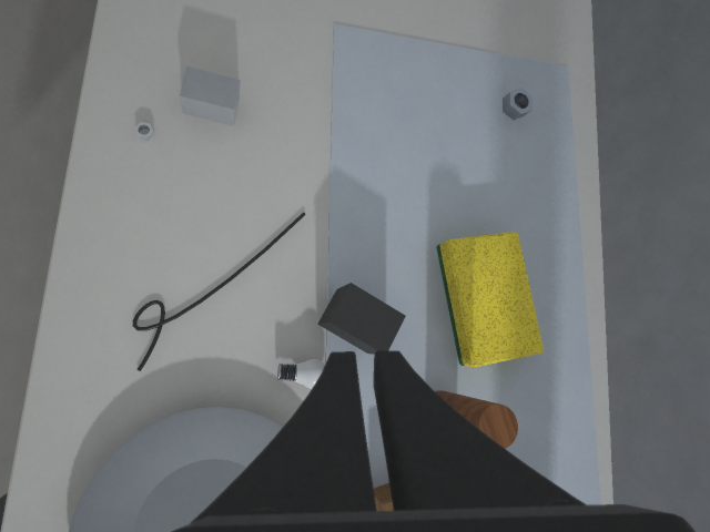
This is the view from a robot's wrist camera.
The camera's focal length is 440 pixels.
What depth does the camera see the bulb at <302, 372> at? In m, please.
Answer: 0.351 metres
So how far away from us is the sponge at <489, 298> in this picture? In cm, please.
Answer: 40.1 centimetres
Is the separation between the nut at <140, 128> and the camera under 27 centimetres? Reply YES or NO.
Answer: NO
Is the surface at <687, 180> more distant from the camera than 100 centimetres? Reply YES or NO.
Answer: NO
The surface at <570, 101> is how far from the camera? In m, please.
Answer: 0.496 metres
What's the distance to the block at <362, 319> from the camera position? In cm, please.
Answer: 34.3 centimetres
